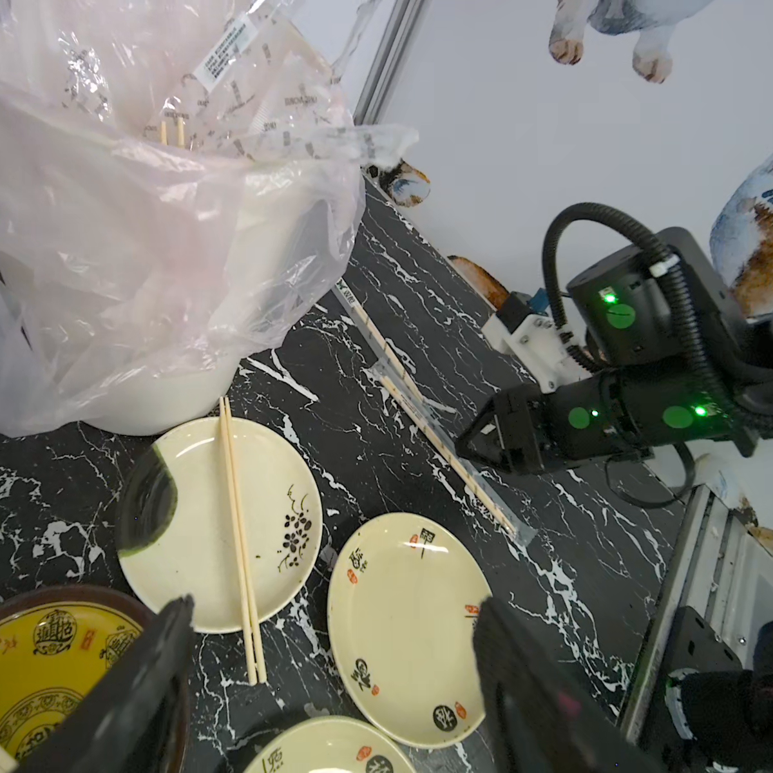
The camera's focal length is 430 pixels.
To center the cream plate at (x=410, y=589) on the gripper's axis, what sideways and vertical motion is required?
2.3 inches to the right, then 8.6 inches down
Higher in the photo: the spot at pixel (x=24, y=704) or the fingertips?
the fingertips
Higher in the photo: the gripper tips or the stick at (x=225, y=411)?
the stick at (x=225, y=411)
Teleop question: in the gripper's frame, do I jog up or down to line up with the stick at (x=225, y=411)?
down
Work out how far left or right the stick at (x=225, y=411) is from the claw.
3.7 inches to the left
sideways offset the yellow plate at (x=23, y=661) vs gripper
7.1 inches to the left
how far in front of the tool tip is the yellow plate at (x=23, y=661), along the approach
3.6 inches
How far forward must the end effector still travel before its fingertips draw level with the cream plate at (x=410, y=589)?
7.2 inches
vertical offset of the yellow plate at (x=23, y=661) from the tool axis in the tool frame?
6.3 inches down
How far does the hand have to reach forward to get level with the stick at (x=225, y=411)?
9.7 inches
